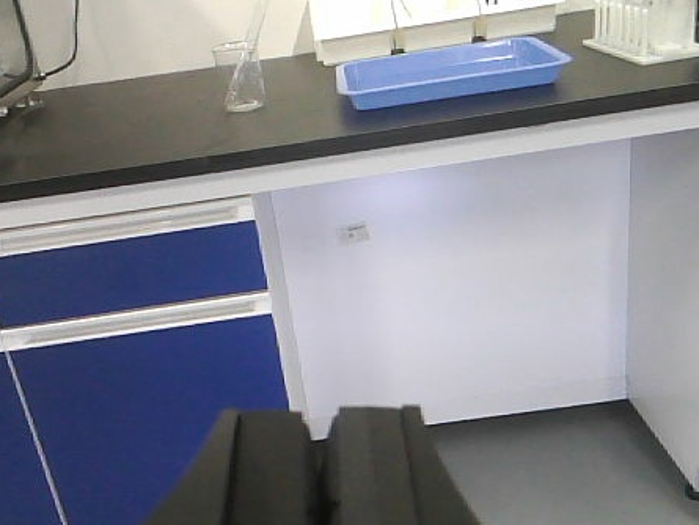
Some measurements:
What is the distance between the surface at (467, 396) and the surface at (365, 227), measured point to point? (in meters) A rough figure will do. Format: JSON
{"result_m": 0.44}
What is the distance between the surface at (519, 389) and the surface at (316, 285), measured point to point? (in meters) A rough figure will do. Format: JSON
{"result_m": 0.48}
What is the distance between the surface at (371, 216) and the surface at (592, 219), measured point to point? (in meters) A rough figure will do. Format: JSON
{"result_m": 0.42}
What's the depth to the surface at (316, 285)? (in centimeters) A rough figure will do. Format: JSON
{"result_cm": 149}
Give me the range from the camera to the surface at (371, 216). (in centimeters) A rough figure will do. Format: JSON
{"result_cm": 145}
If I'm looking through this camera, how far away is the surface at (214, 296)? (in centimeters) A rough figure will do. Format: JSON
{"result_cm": 110}
